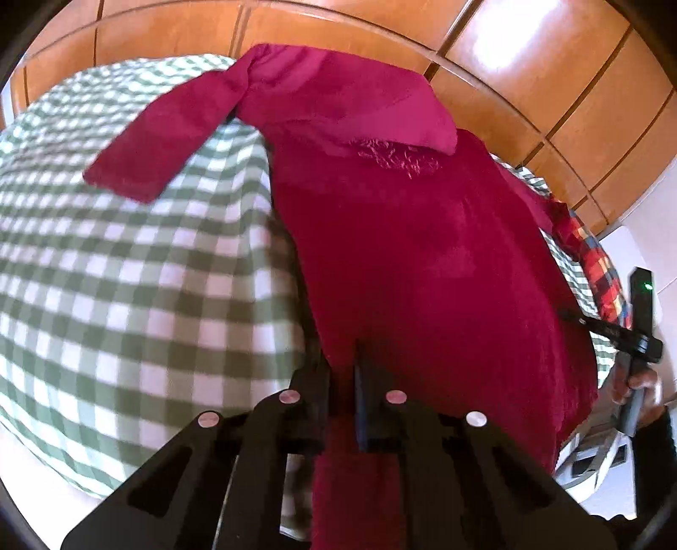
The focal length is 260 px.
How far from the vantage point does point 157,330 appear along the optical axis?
0.115 meters

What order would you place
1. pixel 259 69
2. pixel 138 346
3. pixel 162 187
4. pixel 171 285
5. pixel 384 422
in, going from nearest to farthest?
pixel 384 422 < pixel 138 346 < pixel 171 285 < pixel 162 187 < pixel 259 69

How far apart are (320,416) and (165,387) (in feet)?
0.285

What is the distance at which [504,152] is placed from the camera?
0.520 m

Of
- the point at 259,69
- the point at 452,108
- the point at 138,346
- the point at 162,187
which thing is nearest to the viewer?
the point at 138,346

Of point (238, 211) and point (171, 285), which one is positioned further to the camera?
point (238, 211)

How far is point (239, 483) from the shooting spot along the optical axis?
0.044m

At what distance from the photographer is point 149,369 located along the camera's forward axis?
103mm

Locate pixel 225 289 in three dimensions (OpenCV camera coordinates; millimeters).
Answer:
(-65, 4, 140)

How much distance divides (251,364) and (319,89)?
0.859 feet

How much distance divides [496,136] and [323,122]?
535 mm

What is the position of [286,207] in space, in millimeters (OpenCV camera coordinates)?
(-34, -50, 163)

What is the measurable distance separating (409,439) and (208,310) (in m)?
0.119

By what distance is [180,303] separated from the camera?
12.7 cm

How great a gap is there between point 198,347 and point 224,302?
0.030 meters

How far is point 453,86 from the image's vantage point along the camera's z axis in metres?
0.399

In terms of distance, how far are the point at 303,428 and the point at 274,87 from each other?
0.986ft

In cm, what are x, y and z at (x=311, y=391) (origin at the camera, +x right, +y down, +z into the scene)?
(-0.9, 3.7, 8.4)

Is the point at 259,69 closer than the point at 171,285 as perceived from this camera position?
No

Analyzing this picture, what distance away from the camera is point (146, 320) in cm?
11.5

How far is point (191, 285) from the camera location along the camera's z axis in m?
0.134

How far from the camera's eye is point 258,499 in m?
0.040
